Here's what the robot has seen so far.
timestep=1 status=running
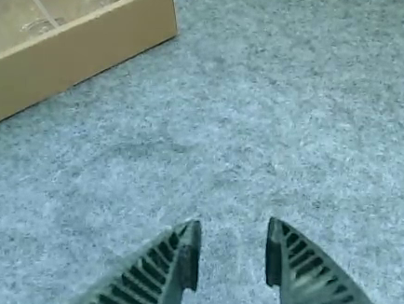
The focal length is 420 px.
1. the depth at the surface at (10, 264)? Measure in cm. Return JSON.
{"value_cm": 20.5}
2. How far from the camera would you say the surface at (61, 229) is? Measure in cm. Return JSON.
{"value_cm": 21.3}
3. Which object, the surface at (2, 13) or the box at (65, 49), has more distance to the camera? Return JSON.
{"value": "surface at (2, 13)"}
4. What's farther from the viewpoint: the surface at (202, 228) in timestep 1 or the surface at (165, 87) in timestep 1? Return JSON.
{"value": "surface at (165, 87) in timestep 1"}
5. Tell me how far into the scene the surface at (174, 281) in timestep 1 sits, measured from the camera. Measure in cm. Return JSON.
{"value_cm": 11.2}
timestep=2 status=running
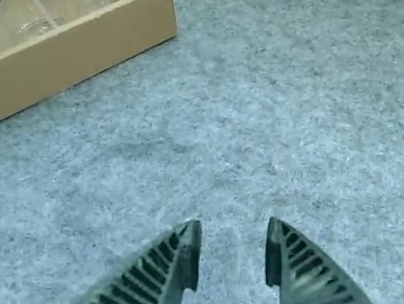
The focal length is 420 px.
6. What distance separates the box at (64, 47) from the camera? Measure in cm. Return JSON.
{"value_cm": 24.5}
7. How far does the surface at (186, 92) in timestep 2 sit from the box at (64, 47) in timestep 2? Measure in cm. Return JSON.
{"value_cm": 7.3}
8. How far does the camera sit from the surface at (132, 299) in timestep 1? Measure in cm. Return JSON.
{"value_cm": 9.9}
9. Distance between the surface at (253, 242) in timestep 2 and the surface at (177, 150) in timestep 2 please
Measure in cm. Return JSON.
{"value_cm": 6.8}
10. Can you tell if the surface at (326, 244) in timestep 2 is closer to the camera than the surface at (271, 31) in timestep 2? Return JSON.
{"value": true}
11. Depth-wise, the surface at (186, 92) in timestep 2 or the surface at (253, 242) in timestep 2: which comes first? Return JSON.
{"value": "surface at (253, 242) in timestep 2"}
